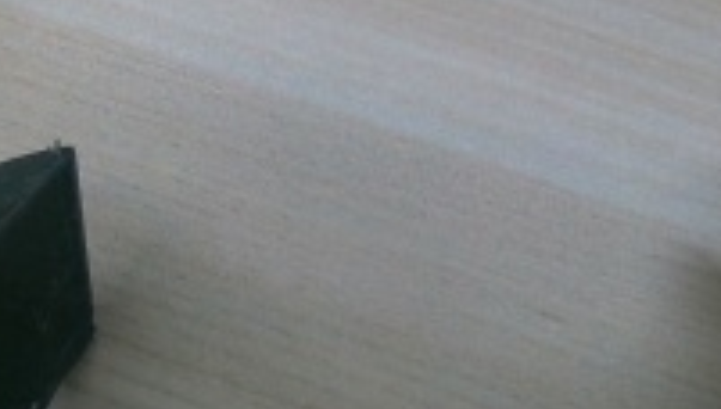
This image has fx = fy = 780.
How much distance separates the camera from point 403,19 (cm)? roughly 11.9 cm
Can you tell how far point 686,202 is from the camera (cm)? roughly 10.7 cm
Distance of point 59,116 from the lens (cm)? roughly 11.2 cm
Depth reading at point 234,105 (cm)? roughly 11.3 cm
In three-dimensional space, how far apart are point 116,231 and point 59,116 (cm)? roughly 2.1 cm
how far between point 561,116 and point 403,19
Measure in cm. roughly 2.8 cm
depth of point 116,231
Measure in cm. roughly 10.5 cm
